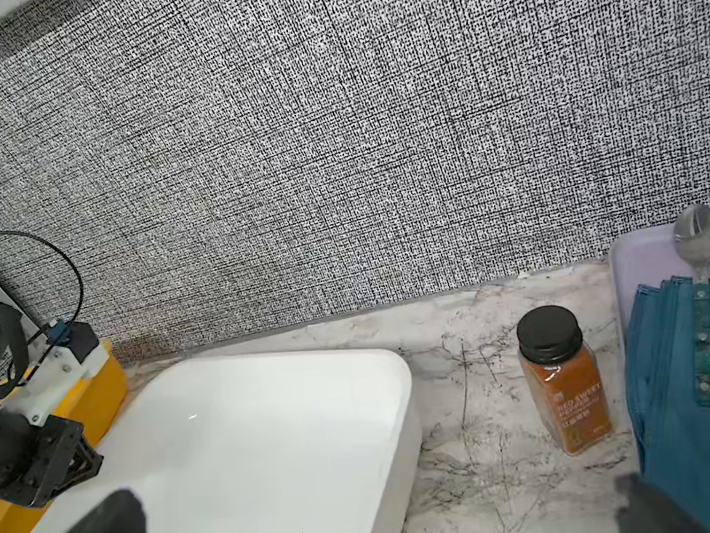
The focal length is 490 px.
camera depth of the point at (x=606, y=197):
52.7 cm
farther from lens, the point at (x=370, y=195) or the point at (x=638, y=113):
The point at (x=370, y=195)
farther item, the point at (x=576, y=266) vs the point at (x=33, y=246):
The point at (x=33, y=246)
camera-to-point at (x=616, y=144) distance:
49.7 cm
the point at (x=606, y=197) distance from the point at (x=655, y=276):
10.2 cm
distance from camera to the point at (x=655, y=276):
46.7 cm
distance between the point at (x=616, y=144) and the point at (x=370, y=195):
28.1 cm
